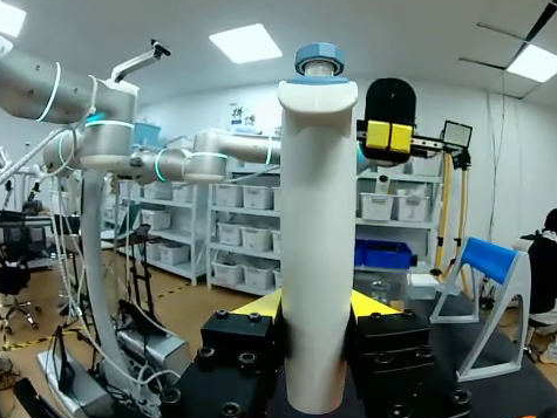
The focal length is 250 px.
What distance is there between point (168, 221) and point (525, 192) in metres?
4.79

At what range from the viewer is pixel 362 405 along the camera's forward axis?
0.990ft

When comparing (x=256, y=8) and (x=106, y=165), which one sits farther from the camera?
(x=256, y=8)

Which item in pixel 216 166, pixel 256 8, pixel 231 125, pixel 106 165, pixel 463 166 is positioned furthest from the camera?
pixel 231 125

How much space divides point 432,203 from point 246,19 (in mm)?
2579

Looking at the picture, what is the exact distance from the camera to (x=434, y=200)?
2.19 m

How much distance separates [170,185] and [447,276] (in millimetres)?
3569

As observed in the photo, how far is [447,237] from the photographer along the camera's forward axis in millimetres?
2202

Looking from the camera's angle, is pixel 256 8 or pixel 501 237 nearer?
pixel 256 8

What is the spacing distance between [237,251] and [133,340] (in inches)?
63.62

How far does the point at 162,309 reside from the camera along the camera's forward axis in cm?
203.8

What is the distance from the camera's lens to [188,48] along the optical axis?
2.21 m

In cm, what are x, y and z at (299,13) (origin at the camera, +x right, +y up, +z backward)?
(10.6, 164.5, -160.6)

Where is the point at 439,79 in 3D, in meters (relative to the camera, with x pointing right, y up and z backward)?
(1.812, 1.534, -2.136)

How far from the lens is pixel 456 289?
72.2 cm

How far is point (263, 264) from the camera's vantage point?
2.79 m

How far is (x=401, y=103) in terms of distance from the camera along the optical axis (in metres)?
0.26
